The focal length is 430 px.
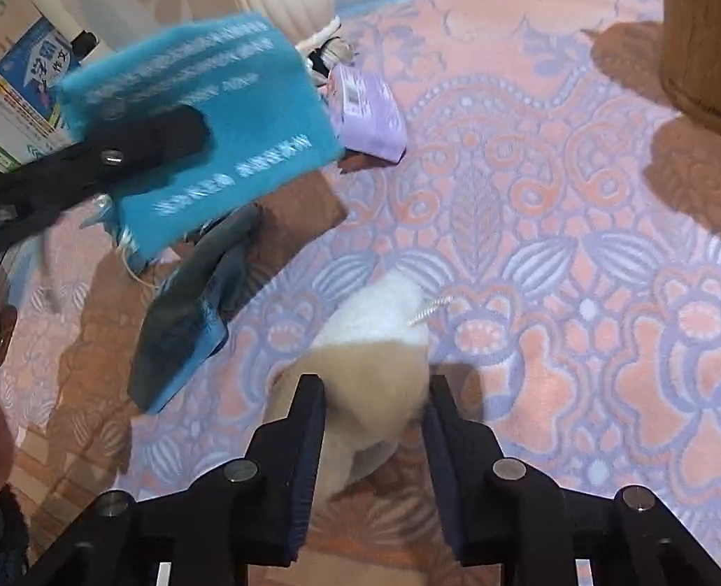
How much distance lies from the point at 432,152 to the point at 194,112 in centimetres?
14.2

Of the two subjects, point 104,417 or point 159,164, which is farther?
point 104,417

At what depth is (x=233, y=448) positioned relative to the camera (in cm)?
19.6

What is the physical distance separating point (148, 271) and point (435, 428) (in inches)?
10.25

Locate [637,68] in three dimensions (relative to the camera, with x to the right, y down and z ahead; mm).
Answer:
(171, -137, 199)

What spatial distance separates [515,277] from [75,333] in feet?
1.068

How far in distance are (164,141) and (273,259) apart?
0.400 feet

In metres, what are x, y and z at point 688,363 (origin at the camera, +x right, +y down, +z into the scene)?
(0.128, 0.029, 0.131)

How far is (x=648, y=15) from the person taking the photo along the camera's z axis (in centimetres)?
21.2

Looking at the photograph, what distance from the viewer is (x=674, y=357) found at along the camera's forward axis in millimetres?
135

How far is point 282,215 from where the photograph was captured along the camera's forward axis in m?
0.256

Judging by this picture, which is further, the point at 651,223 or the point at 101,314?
the point at 101,314

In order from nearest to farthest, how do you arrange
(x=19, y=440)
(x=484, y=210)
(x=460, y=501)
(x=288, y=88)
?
(x=460, y=501) → (x=288, y=88) → (x=484, y=210) → (x=19, y=440)

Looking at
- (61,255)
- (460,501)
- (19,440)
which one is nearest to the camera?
(460,501)

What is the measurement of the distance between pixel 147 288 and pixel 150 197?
0.553ft

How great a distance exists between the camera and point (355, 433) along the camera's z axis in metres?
0.122

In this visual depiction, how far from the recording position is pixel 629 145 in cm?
18.2

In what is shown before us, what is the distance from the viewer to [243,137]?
149 mm

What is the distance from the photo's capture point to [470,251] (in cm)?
19.5

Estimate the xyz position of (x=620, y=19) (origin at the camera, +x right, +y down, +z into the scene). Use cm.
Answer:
(18.6, -19.4, 22.1)

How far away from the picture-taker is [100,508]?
6.5 centimetres

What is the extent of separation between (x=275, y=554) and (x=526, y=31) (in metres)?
0.326

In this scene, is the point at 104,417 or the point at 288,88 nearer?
the point at 288,88
